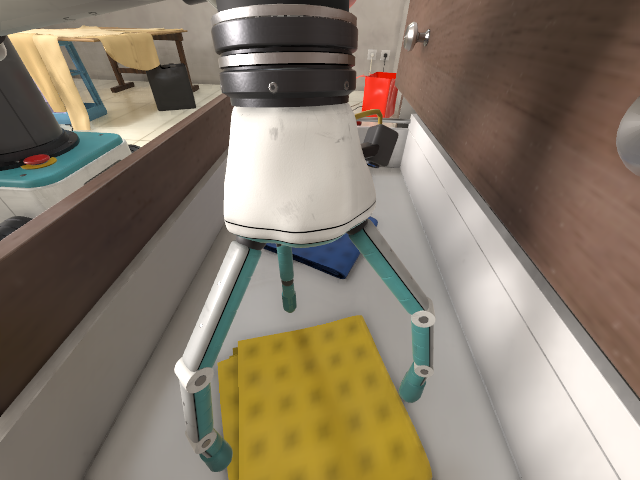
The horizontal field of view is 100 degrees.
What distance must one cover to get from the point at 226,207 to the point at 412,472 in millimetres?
246

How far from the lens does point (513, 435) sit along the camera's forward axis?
9.11 inches

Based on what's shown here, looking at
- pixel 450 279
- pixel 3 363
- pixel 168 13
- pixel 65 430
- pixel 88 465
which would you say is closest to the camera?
pixel 3 363

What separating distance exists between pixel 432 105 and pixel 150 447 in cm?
47.6

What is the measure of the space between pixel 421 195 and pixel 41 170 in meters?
0.652

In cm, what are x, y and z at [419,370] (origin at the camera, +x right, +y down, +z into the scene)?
(7.0, 9.2, 18.8)

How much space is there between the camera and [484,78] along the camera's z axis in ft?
0.760

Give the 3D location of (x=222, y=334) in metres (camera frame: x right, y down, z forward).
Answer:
(-0.048, 0.047, 0.132)

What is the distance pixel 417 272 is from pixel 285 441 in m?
0.270

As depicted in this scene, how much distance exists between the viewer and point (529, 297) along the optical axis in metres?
0.222

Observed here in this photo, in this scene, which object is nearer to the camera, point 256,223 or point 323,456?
point 256,223

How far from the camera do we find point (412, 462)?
0.705 ft

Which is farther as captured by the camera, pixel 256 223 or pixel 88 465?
pixel 88 465

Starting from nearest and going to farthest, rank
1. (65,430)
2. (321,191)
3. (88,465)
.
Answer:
(321,191)
(65,430)
(88,465)

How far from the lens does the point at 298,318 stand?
0.328 m

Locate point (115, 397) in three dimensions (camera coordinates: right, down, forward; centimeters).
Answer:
(-18.5, 14.3, 24.1)

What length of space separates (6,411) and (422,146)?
0.591 m

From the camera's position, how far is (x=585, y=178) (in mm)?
135

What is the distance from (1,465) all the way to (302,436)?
189 millimetres

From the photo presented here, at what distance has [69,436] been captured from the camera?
198 millimetres

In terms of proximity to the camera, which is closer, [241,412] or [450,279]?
[241,412]

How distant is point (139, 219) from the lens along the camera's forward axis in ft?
0.905

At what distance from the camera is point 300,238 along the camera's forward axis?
0.113m
